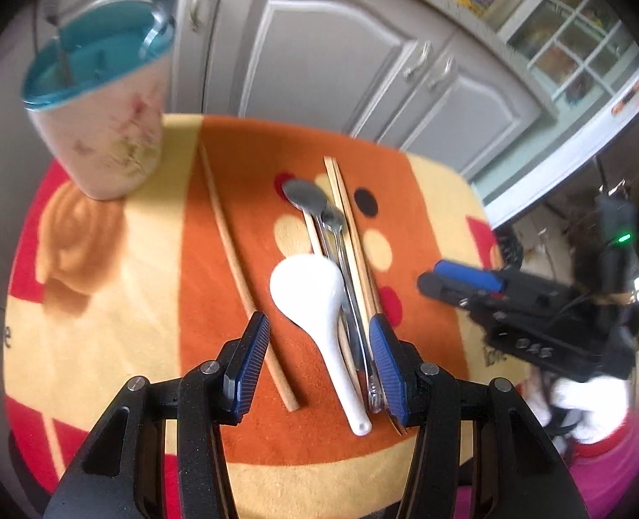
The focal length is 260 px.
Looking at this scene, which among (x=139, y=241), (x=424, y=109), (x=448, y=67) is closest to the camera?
(x=139, y=241)

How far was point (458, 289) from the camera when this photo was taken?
15.1 centimetres

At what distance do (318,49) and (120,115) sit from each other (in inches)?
17.13

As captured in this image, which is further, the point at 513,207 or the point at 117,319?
the point at 513,207

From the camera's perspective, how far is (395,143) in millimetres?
640

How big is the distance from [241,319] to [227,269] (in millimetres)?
38

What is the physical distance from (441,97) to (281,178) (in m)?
0.526

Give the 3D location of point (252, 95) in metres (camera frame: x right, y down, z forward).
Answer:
(-0.145, -0.353, 0.459)

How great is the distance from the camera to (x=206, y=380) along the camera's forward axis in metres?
0.069

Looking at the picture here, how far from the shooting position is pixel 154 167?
0.591 feet

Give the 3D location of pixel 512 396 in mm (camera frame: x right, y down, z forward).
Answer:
(62, 44, 56)

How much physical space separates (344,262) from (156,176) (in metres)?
0.182

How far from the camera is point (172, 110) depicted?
0.439m

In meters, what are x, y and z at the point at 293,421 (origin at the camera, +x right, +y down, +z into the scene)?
(-0.017, 0.110, 0.149)

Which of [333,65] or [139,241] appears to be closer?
[139,241]

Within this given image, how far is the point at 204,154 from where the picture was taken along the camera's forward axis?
0.209 meters

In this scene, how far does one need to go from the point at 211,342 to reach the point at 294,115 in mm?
539

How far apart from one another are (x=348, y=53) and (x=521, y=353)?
0.541 m

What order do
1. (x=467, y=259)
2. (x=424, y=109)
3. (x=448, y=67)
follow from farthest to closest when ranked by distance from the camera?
1. (x=424, y=109)
2. (x=448, y=67)
3. (x=467, y=259)

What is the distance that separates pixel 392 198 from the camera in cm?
27.4

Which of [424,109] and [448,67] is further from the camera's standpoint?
[424,109]

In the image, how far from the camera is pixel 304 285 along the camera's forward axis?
0.610 ft

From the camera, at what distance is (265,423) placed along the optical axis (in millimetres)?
143
